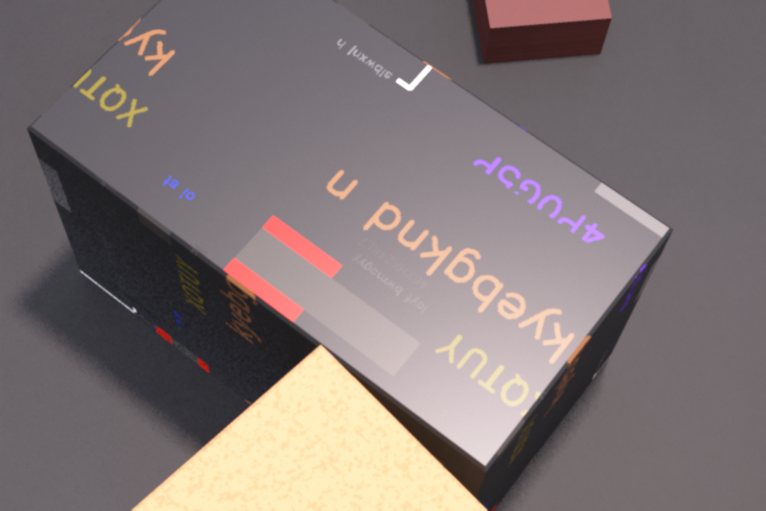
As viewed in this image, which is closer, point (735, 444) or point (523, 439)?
point (523, 439)

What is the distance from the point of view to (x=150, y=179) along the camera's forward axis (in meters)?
0.314

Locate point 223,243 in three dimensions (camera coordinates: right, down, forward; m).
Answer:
(-0.034, -0.003, 0.309)

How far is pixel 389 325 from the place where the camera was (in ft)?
0.990

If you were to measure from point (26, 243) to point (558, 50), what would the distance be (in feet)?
0.531

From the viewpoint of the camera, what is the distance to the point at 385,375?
297mm

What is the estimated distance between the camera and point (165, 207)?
1.022 feet

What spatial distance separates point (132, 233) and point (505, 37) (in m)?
0.138

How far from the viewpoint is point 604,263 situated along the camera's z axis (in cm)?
31.0

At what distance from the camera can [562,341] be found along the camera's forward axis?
0.302 meters

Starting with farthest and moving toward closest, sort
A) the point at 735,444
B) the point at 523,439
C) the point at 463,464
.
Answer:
the point at 735,444 > the point at 523,439 > the point at 463,464

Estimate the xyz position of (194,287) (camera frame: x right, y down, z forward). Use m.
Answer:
(-0.043, 0.007, 0.328)

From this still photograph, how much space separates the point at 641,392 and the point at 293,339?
117 mm

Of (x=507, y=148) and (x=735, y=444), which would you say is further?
(x=735, y=444)

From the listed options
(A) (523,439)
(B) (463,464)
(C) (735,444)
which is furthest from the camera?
(C) (735,444)

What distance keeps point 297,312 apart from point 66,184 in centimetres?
6.9

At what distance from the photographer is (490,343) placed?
0.301m

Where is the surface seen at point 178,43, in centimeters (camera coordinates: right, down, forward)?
(-4.7, -4.8, 32.9)

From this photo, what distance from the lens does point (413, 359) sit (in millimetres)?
299

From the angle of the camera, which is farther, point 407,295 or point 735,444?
point 735,444

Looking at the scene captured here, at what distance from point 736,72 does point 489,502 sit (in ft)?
0.531

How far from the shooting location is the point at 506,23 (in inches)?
16.09

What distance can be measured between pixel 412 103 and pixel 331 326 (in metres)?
0.057
